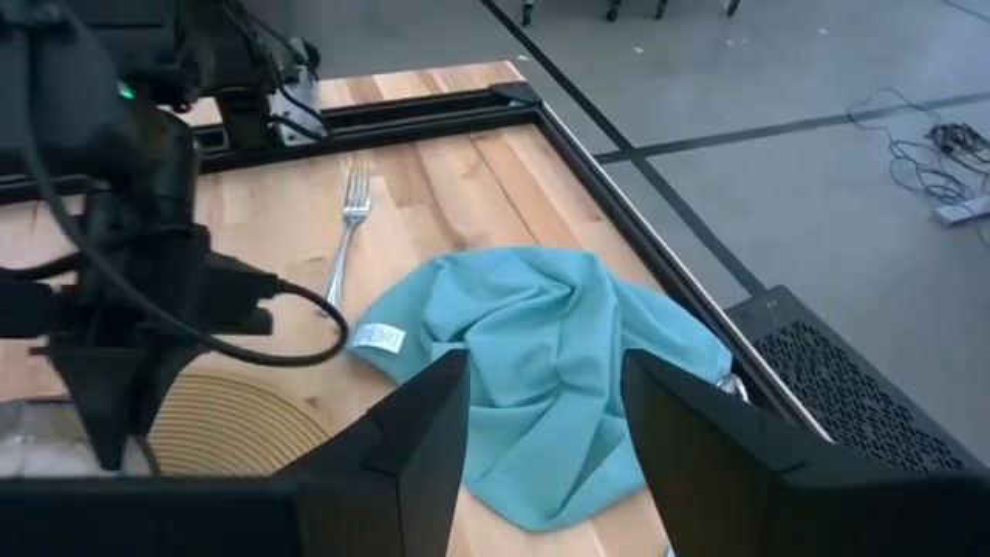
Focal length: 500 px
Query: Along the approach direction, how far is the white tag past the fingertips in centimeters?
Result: about 27.5 cm
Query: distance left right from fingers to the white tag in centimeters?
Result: left 11.1 cm
